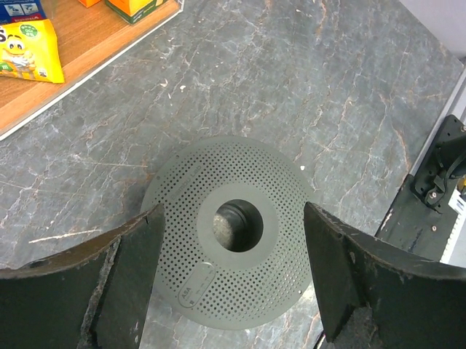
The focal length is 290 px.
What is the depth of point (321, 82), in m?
0.469
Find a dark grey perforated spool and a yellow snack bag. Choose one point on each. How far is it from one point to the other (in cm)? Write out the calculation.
Dark grey perforated spool: pixel (223, 289), depth ≈ 27.7 cm
Yellow snack bag: pixel (30, 57), depth ≈ 30.6 cm
Offset in the image plane ≈ 31.9 cm
Depth offset = 30.6 - 27.7 = 2.9 cm
Total distance = √(offset in the image plane² + depth offset²) = √(31.9² + 2.9²) = 32.0 cm
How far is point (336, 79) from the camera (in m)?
0.480
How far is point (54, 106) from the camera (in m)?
0.334
